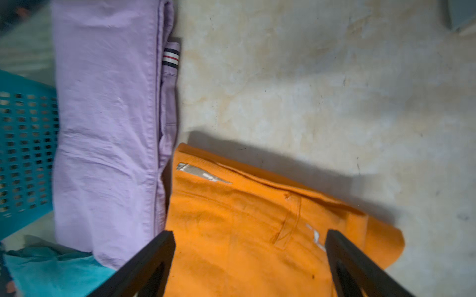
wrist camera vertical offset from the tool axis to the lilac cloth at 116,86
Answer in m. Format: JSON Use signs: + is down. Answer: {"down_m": -0.06}
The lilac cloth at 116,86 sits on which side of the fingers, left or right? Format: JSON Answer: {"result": "left"}
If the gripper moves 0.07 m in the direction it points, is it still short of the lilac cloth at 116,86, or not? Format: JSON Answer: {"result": true}
